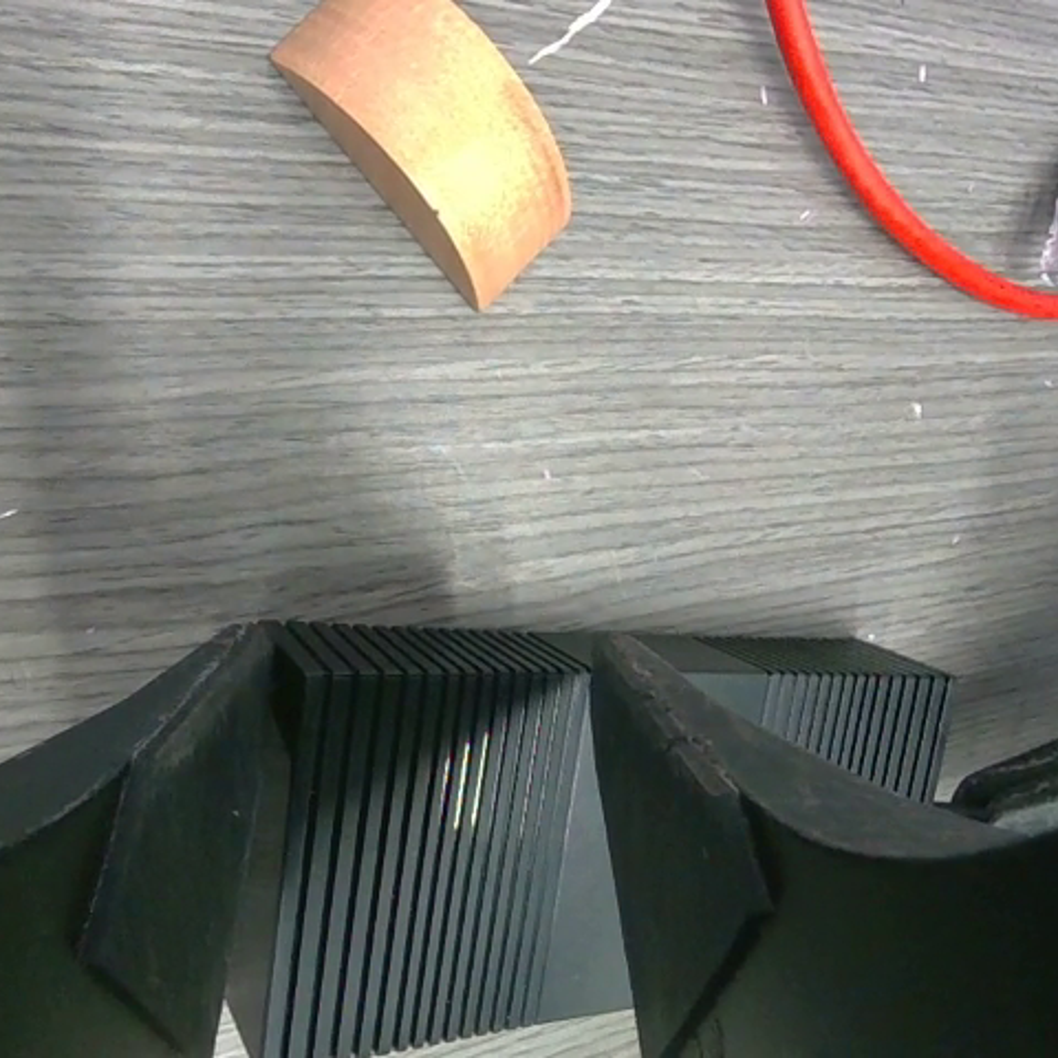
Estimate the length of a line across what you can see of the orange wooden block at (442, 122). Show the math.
Real size: about 2.7 cm
Edges: (370, 182), (509, 67)
Size in the image = sqrt((509 - 370)^2 + (182 - 67)^2) = 180 px
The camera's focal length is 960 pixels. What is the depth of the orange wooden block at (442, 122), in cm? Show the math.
Distance = focal length * real size / size in the image = 960 * 2.7 / 180 = 14.4 cm
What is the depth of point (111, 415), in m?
0.14
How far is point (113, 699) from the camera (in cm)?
15.2
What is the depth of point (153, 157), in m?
0.14
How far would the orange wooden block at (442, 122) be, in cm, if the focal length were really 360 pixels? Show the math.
Distance = focal length * real size / size in the image = 360 * 2.7 / 180 = 5.4 cm
